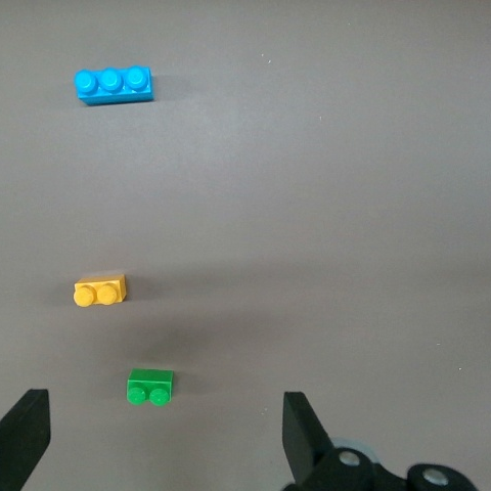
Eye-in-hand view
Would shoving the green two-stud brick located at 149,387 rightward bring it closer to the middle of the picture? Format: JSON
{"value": "yes"}
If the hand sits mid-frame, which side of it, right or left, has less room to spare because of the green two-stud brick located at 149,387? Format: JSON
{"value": "left"}
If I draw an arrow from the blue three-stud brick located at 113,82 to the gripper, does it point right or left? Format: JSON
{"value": "right"}
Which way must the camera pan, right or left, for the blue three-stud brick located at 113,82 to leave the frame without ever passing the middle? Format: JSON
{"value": "right"}
